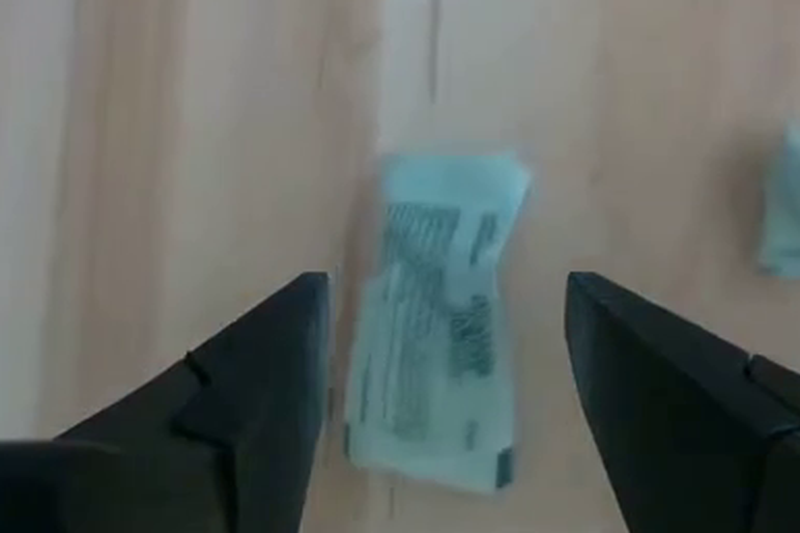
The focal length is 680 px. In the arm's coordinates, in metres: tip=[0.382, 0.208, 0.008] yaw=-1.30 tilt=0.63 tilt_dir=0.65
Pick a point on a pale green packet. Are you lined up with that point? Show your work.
Pale green packet: at (432, 417)
Going straight down, the gripper lands at: (468, 310)
Error right in the picture ≈ -0.007 m
Error up in the picture ≈ -0.018 m
Picture right, in the arm's axes = (cos(yaw), sin(yaw)) = (cos(-1.30), sin(-1.30)) = (0.267, -0.964)
Picture up, in the arm's axes = (-sin(yaw), cos(yaw)) = (0.964, 0.267)
Move = error right · picture right + error up · picture up = -0.007 · (0.267, -0.964) + (-0.018) · (0.964, 0.267) = (-0.019, 0.002) m
New position = tip + move = (0.382, 0.208) + (-0.019, 0.002) = (0.363, 0.210) m
Distance to move = √((-0.019)² + 0.002²) = 0.019 m
Lined up (within 0.02 m)? 0.019 < 0.02, so yes
